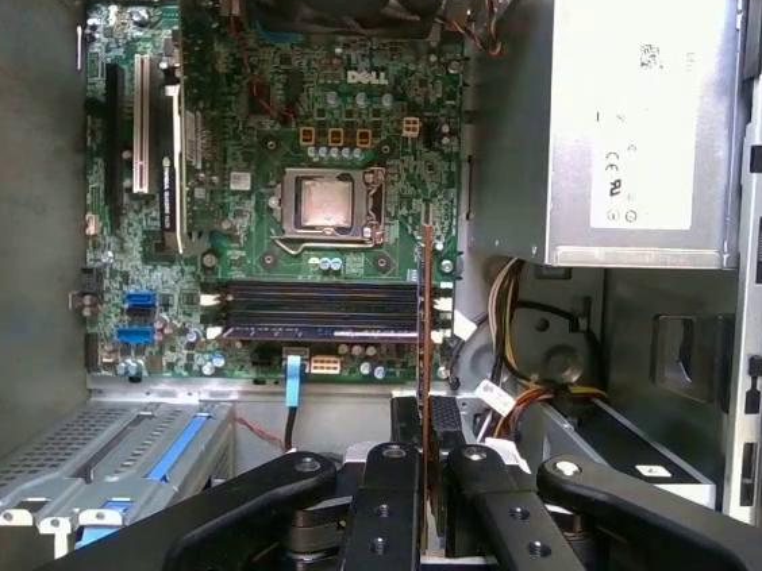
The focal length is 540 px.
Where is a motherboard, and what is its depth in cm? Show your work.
Position in the image: (268, 169)
Opposite edges: (87, 172), (458, 190)
Apparent span = √((458 − 87)² + (190 − 172)²) = 371 px
True span ≈ 24.3 cm
Distance from the camera = focal length × true span ÷ apparent span = 540 × 24.3 ÷ 371 = 35.4 cm
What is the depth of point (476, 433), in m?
0.36
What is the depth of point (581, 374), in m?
0.38
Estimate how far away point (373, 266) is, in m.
0.36
